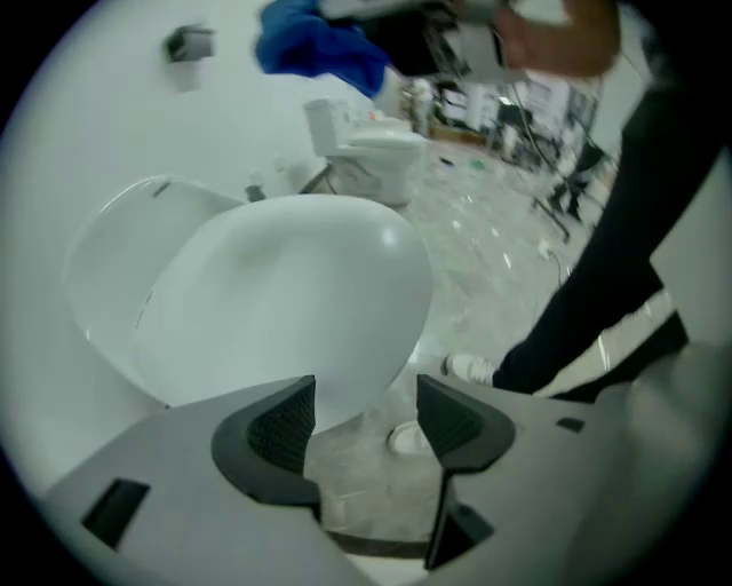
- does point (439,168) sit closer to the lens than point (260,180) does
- nope
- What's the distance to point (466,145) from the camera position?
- 2.98 metres
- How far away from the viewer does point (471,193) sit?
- 1.31 metres
